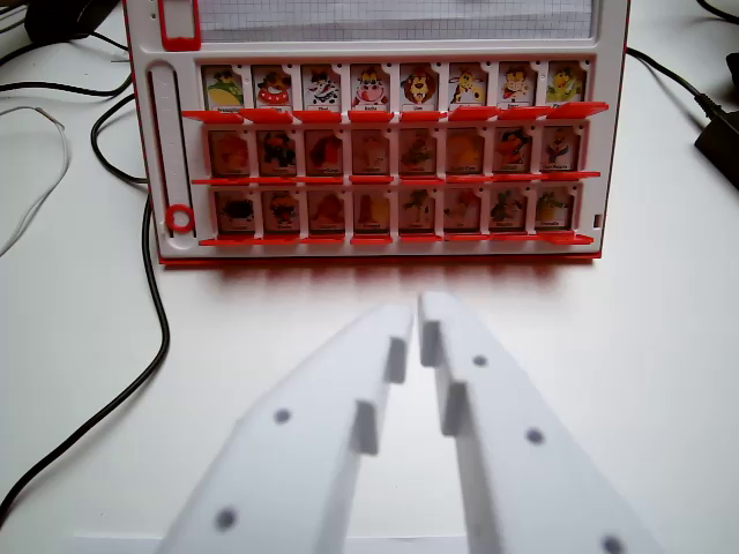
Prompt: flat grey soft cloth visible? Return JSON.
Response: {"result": false}

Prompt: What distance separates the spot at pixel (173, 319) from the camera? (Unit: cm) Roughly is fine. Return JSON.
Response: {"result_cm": 26}

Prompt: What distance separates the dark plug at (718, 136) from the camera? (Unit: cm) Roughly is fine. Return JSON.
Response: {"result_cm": 33}

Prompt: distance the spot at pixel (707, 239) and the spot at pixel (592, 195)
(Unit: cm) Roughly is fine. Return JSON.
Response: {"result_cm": 11}

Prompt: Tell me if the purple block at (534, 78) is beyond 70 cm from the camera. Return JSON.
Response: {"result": null}

